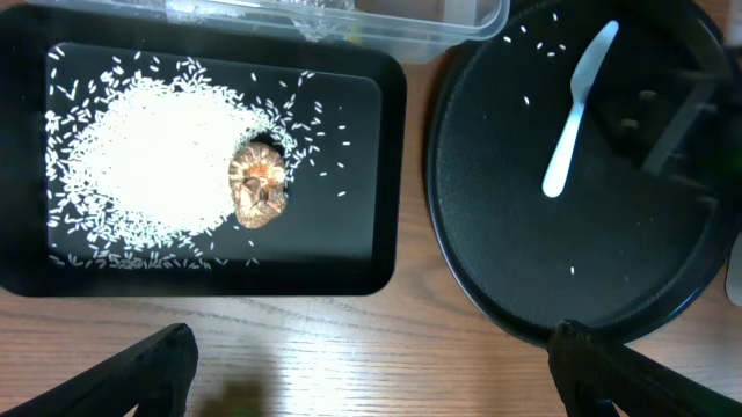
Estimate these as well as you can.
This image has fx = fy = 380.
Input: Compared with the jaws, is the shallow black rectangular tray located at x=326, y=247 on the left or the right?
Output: left
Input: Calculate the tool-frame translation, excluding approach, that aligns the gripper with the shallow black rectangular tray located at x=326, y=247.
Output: left: 1.6 inches; down: 3.9 inches
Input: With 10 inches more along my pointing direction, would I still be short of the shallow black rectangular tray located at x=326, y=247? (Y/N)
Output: N
